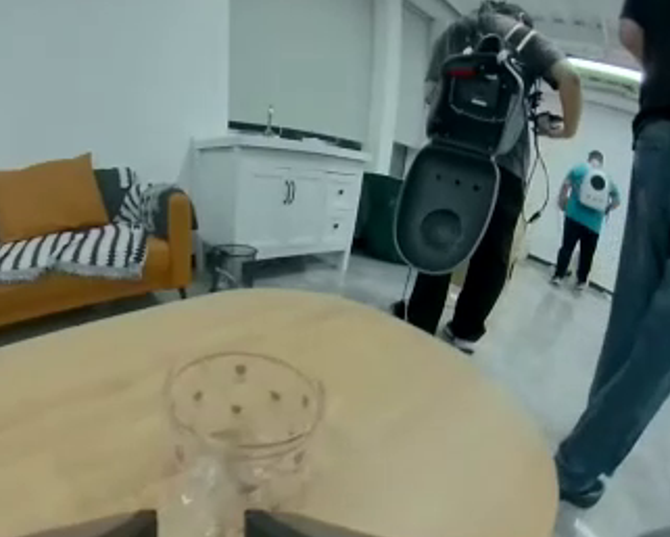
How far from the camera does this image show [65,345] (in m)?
0.274

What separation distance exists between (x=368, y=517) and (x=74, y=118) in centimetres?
192.5

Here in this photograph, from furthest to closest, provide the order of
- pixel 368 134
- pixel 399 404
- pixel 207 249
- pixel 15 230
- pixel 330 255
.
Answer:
pixel 368 134 > pixel 330 255 > pixel 207 249 > pixel 15 230 > pixel 399 404

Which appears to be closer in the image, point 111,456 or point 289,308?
point 111,456

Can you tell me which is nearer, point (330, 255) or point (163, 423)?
point (163, 423)

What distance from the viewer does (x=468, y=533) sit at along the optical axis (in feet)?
0.611

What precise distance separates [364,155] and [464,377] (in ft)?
6.564

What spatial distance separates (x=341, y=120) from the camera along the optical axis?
115.18 inches

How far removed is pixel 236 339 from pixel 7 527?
1.011 ft

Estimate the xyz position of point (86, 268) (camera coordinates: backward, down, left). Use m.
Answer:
(-0.899, -0.050, 0.854)

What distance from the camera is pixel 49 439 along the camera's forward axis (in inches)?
6.01

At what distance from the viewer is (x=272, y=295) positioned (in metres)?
0.523

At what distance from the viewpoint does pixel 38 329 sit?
93.3cm

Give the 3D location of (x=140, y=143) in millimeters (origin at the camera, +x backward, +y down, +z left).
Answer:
(-1547, -763, 994)

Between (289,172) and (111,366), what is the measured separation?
65.44 inches

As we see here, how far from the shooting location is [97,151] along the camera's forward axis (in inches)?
53.75

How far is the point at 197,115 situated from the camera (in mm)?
1779

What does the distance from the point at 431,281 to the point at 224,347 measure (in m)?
1.222

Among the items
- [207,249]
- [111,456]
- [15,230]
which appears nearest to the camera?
[111,456]

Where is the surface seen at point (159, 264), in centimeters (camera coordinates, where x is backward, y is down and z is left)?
(-113.6, -4.6, 67.7)

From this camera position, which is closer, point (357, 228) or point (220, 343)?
point (220, 343)

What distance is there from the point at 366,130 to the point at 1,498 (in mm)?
3498

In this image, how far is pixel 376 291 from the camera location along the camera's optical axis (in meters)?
2.130
